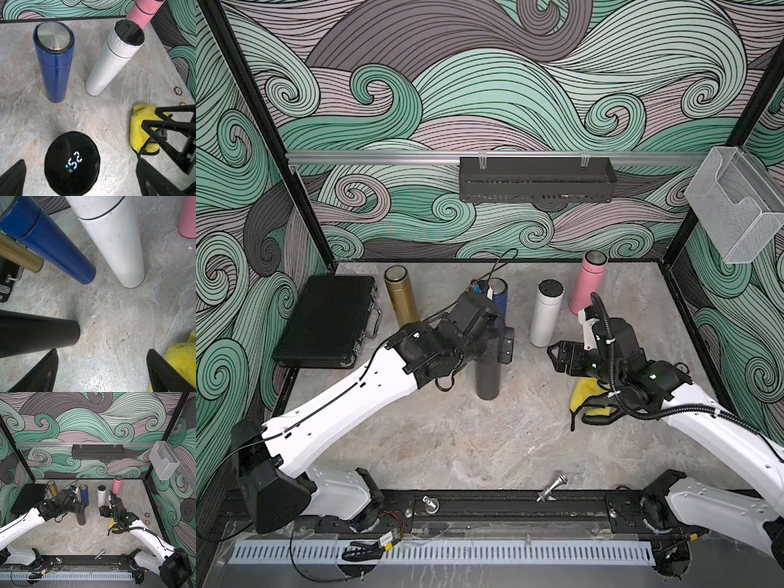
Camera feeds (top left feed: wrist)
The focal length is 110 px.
Does the spot at pixel (156,167) lie farther from the camera than the blue metal thermos at (55,67)? True or false? True
Does the spot at pixel (88,126) lie farther from the camera than the spot at pixel (194,60)? True or false? False
Does the spot at pixel (21,171) lie farther from the camera than the spot at pixel (138,188)? True or false? False
